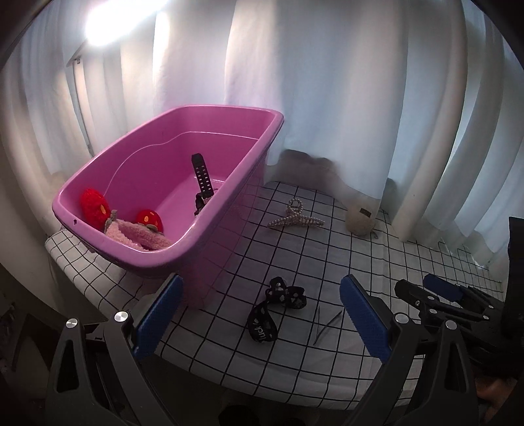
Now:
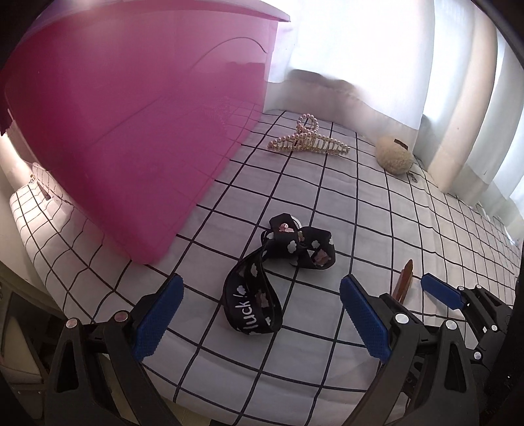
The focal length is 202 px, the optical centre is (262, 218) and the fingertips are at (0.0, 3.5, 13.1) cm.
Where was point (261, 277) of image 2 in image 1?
[266, 313]
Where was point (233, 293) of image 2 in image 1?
[252, 322]
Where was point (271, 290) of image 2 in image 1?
[271, 320]
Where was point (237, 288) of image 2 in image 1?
[254, 320]
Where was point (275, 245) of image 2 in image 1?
[273, 296]
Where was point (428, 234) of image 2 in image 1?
[378, 280]
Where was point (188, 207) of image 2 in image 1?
[220, 273]
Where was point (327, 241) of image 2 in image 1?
[302, 293]
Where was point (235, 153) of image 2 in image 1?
[246, 231]
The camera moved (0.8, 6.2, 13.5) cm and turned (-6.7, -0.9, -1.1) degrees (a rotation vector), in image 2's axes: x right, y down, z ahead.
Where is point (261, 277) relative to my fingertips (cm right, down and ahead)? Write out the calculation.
Match in image 1: (266, 313)
Lens distortion: too large to triangulate
Depth by eye: about 13.7 cm
Right of the camera = (x - centre x) * depth / focal length = (261 - 262) * 13.7 / 202 = -0.1 cm
Down from the camera = (y - centre y) * depth / focal length = (277 - 218) * 13.7 / 202 = 4.0 cm
From the fingertips = (right, down, depth) - fingertips = (-0.1, 4.0, 13.7) - (0.0, 3.5, 13.1) = (-0.1, 0.5, 0.6) cm
Would the fingertips close on that exact spot? yes
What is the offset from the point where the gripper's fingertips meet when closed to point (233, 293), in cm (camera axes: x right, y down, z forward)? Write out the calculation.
Match in image 1: (252, 322)
Lens distortion: small
Corrected for the turn = (252, 322) rotated by (6.7, 0.9, 1.1) degrees = (254, 293)
Disparity in x = 254 - 233 = 21 px
Pixels from centre = 254 - 262 = -8 px
Depth = (focal length * move right - pixels from centre * move ahead) / disparity = (202 * 0.8 - (-8) * 13.5) / 21 = (161.6 - (-108)) / 21 = 269.6 / 21 = 12.8 cm
Right of the camera: about -2.0 cm
Down from the camera: about 5.1 cm
From the fingertips = (right, down, depth) - fingertips = (-2.0, 5.1, 12.8) - (0.0, 3.5, 13.1) = (-2.0, 1.6, -0.3) cm
Would the fingertips close on that exact spot? maybe
